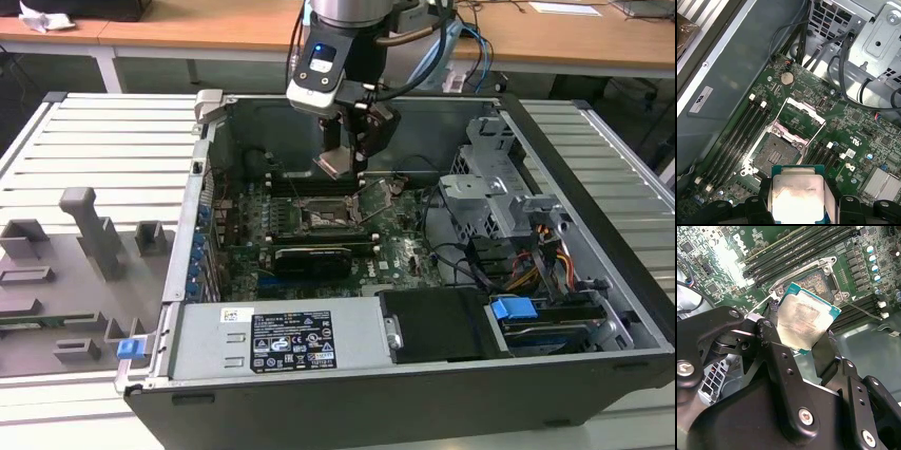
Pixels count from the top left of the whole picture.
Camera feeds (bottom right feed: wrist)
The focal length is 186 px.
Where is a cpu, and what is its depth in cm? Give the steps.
Position in the image: (801, 322)
Edges: (778, 307), (823, 333)
Apparent span = sqrt((823 - 778)**2 + (333 - 307)**2) = 52 px
True span ~ 4.2 cm
Depth = focal length * true span / apparent span = 186 * 4.2 / 52 = 15.0 cm
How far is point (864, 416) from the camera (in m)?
0.08
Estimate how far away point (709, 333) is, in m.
0.08
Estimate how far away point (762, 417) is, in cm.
6.2
